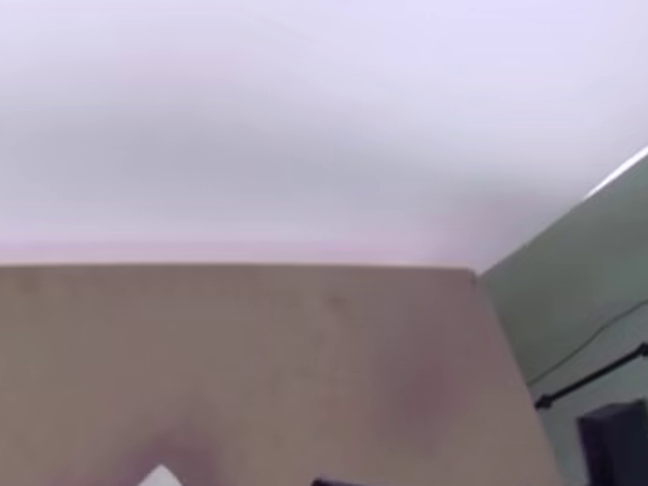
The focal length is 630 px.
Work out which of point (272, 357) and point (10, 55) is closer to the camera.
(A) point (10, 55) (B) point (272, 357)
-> A
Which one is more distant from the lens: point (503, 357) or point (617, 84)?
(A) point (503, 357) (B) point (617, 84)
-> A
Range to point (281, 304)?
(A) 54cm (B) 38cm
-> A
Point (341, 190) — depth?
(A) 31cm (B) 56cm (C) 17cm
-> B
